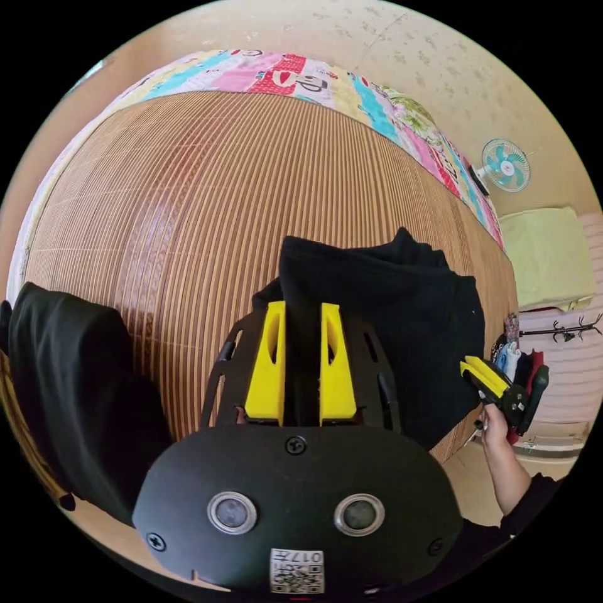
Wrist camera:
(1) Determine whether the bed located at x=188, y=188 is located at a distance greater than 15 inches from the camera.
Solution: No
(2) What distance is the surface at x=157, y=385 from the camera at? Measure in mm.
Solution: Approx. 133 millimetres
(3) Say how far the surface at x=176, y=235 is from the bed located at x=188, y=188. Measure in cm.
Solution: Approx. 6.6 centimetres
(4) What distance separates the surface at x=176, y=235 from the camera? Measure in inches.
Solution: Approx. 6.1 inches
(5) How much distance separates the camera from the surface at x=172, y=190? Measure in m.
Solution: Approx. 0.153 metres
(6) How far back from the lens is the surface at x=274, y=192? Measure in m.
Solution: Approx. 0.196 metres
